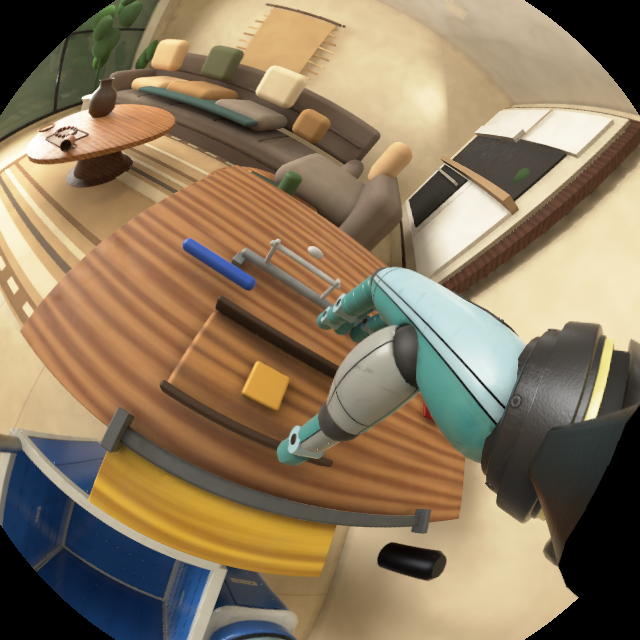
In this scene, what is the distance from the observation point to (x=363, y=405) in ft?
0.301

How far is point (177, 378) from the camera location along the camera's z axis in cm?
22.2

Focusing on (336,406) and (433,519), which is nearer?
(336,406)

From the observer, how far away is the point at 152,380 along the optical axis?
235 millimetres

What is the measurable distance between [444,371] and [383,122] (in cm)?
366.8

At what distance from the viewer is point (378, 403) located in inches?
3.49

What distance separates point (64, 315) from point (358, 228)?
121.2 centimetres

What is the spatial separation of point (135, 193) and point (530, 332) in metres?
2.573

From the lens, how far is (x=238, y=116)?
4.789ft

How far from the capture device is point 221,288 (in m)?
0.358

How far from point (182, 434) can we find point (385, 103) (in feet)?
12.384

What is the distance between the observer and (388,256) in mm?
2656

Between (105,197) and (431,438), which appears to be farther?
(105,197)

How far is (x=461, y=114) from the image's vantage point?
179.5cm

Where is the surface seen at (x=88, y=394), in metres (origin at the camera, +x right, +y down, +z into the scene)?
(-0.293, 0.094, 0.172)

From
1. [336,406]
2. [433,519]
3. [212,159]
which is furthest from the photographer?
[212,159]

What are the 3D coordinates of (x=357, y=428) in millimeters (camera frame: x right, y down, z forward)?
(18, 52, 100)

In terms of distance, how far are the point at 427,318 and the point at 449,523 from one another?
104.7cm

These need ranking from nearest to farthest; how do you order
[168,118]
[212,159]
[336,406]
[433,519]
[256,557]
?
[336,406] → [256,557] → [433,519] → [168,118] → [212,159]

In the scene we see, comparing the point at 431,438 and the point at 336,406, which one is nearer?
the point at 336,406

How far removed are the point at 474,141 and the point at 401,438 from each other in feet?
9.722

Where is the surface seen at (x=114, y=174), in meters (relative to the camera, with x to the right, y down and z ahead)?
(-1.690, -1.197, 1.054)

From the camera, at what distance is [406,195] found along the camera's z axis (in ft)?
9.938
